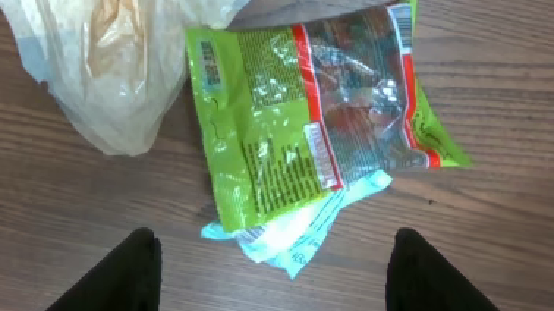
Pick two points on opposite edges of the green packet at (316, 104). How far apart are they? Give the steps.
Actual size ≈ 15.7 cm
Edge pixels: (203, 133), (415, 80)
Apparent size = √((415 − 203)² + (133 − 80)²) = 219 px
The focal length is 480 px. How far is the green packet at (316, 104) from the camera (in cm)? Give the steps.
Depth = focal length × actual size ÷ apparent size = 480 × 15.7 ÷ 219 = 34.4 cm
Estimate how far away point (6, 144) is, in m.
0.37
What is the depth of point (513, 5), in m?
0.38
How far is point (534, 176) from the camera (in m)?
0.39
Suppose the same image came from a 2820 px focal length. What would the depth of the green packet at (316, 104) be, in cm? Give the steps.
Depth = focal length × actual size ÷ apparent size = 2820 × 15.7 ÷ 219 = 202.2 cm
